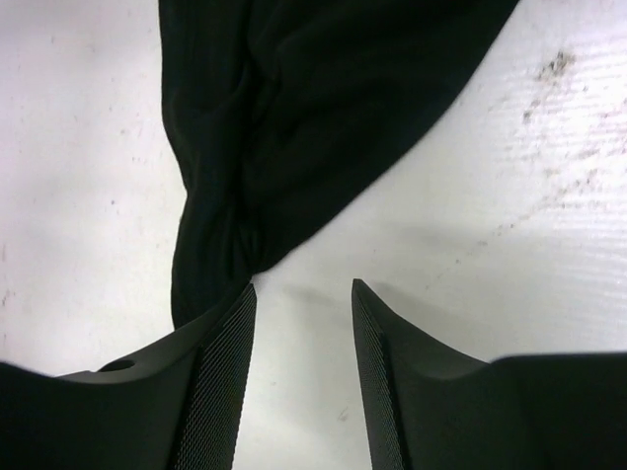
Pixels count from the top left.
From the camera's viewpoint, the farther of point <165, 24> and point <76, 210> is point <76, 210>.
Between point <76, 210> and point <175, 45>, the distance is 6 inches.
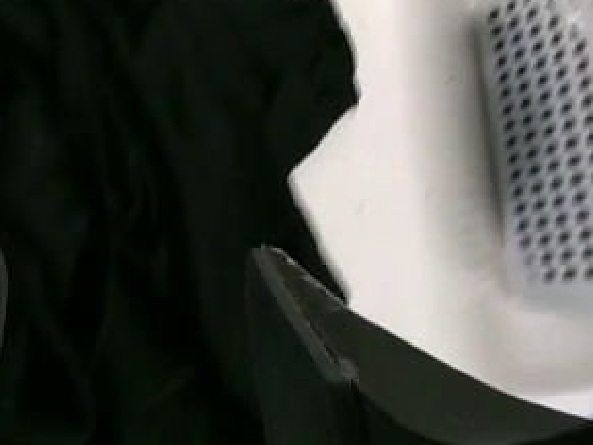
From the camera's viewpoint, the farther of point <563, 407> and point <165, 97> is point <563, 407>.
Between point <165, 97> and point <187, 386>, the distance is 5 inches.
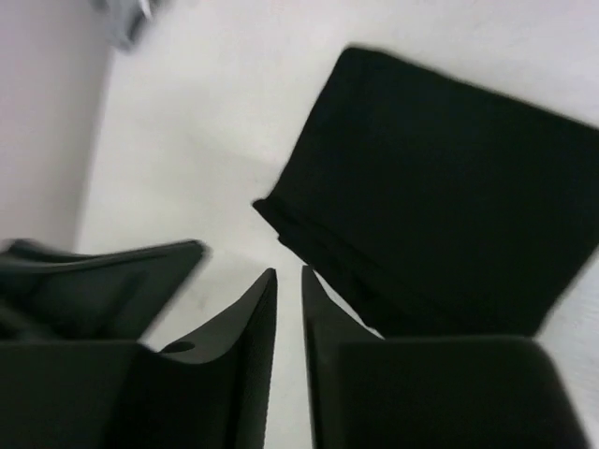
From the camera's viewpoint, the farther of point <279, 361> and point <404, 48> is point <279, 361>.
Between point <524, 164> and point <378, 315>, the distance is 5 inches.
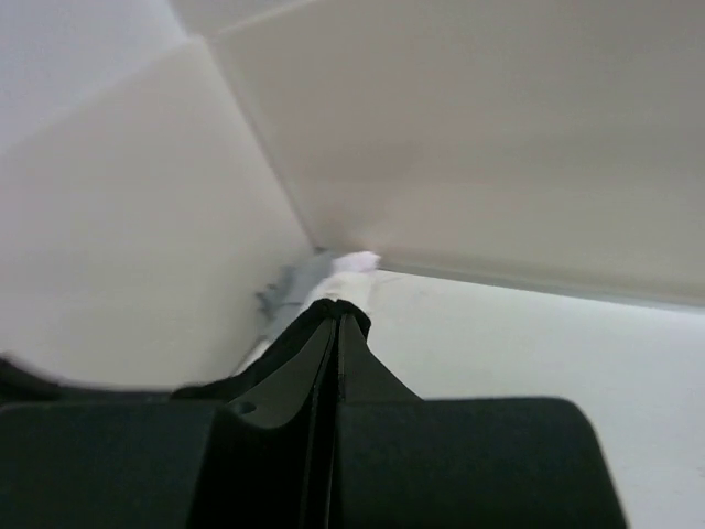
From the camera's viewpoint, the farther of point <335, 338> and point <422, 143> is point <422, 143>.
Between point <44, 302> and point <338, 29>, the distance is 24 inches.
